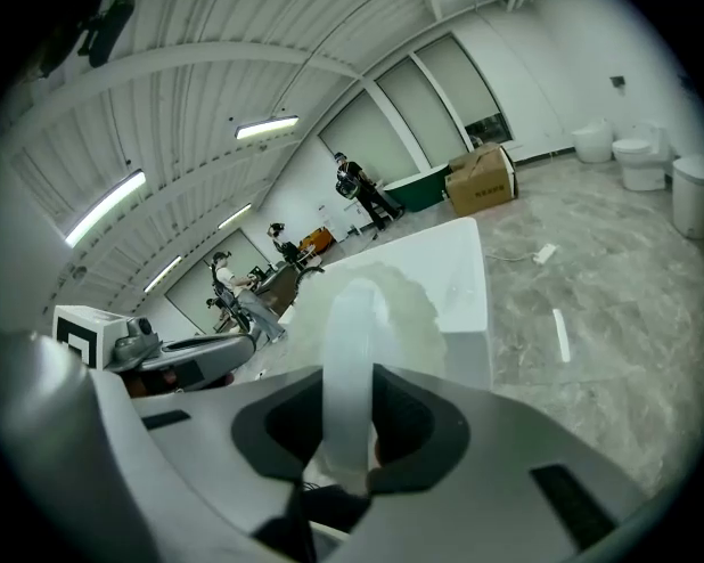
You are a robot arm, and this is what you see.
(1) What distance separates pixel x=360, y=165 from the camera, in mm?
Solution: 3514 mm from the camera.
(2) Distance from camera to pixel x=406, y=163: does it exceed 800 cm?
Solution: no
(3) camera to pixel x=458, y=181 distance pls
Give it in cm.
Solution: The depth is 165.0 cm.
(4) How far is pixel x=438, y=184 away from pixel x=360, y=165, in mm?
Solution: Best guess: 1946 mm.
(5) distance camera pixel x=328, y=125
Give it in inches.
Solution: Pixel x=328, y=125 sits about 122.4 in away.
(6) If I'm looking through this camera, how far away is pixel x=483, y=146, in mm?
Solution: Looks like 1476 mm.
